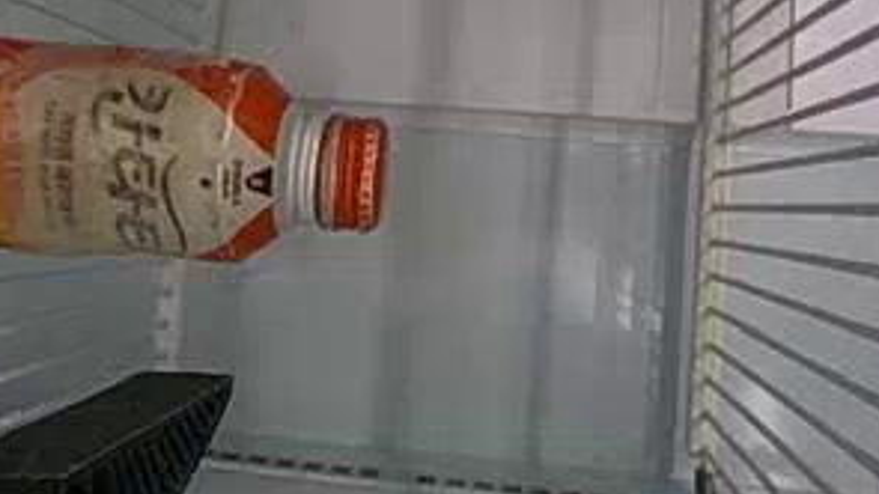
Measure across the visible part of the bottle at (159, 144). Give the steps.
Actual size ~ 5.8 cm
Edges: (152, 250), (166, 55)
Apparent size = sqrt((166 - 152)**2 + (250 - 55)**2) = 196 px
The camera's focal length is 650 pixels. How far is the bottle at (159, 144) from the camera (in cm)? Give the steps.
Depth = focal length * actual size / apparent size = 650 * 5.8 / 196 = 19.2 cm
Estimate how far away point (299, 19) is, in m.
0.359
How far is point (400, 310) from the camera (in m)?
0.354
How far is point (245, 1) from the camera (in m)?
0.361
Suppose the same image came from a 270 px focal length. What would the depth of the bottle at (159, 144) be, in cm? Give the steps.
Depth = focal length * actual size / apparent size = 270 * 5.8 / 196 = 8.0 cm
